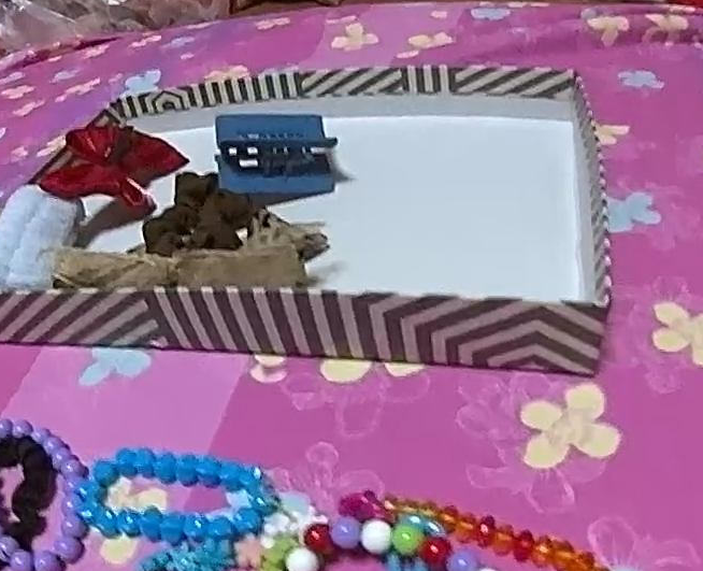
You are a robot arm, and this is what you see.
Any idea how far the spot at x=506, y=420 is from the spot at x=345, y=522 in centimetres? 7.7
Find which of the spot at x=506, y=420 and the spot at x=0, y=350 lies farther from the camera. spot at x=0, y=350
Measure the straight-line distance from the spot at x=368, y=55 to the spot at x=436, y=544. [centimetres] 46.2
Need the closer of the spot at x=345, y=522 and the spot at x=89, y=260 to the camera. spot at x=345, y=522
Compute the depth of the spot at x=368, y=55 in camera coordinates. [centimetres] 54.7
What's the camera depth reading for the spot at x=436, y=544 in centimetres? 17.4
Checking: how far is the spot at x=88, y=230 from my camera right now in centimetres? 38.2
